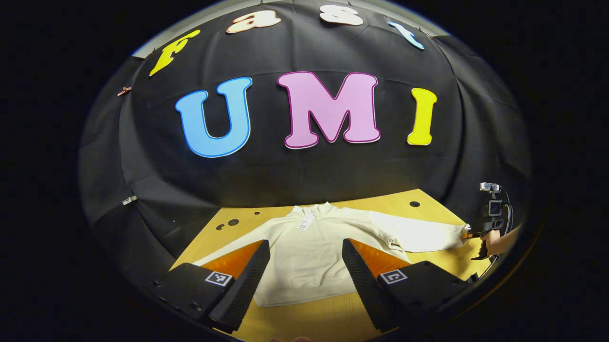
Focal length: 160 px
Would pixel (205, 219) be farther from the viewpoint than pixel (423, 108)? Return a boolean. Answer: true
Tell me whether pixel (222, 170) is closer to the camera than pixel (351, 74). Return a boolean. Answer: false
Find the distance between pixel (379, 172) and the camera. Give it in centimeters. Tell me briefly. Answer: The estimated depth of pixel (379, 172) from the camera is 58.3 centimetres.
